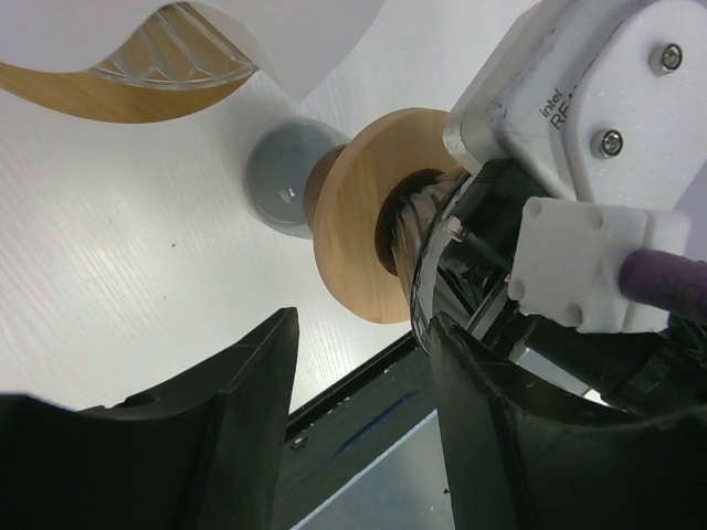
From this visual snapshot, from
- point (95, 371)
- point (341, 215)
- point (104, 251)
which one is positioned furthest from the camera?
point (95, 371)

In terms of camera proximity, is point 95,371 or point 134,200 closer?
point 134,200

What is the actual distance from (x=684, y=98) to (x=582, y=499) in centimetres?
8.3

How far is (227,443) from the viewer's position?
7.5 cm

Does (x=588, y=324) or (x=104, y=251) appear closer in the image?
(x=588, y=324)

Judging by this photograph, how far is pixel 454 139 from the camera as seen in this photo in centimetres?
10.2

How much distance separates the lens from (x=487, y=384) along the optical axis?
83 mm

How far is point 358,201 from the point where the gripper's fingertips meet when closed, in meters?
0.074

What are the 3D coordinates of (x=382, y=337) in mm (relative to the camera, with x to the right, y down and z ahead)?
(25, 77, 466)

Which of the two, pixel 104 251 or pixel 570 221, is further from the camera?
pixel 104 251

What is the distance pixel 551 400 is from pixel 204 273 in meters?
0.290

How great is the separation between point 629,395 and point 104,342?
1.009ft

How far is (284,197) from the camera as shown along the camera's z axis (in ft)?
1.110

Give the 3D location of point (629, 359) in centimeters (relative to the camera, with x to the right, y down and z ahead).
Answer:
(8.5, 3.0, 13.5)

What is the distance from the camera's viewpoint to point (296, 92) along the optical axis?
0.095 meters

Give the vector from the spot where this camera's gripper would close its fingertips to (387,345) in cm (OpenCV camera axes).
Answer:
(3.0, 6.8, 32.5)

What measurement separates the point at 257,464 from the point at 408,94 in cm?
34.6

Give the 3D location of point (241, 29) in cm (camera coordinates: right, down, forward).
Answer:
(-2.3, -4.6, 8.3)

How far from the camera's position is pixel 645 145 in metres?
0.089

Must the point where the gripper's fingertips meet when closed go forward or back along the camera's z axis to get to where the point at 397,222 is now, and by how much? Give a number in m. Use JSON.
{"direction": "forward", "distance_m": 0.062}

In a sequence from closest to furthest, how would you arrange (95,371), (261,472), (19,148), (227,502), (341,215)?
(227,502) → (261,472) → (341,215) → (19,148) → (95,371)

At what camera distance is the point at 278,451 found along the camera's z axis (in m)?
0.119

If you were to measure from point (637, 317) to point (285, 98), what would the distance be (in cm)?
28.6

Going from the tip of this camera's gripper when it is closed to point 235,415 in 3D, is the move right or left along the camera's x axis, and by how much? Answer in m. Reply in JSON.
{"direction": "left", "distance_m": 0.024}

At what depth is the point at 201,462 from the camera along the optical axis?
0.209 feet

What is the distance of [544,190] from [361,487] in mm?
529

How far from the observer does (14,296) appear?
0.256 meters
